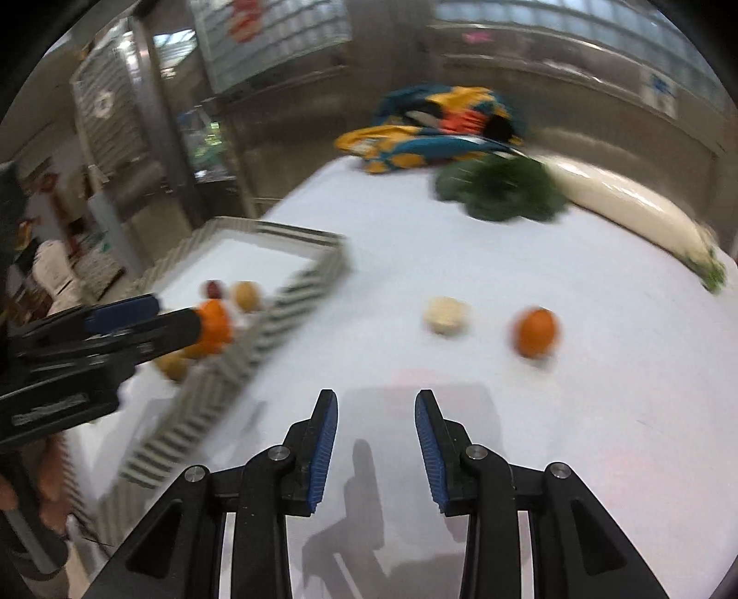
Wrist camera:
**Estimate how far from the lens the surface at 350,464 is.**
144mm

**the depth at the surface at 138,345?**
89mm

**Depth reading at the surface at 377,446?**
149mm

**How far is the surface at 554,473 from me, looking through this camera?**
62mm

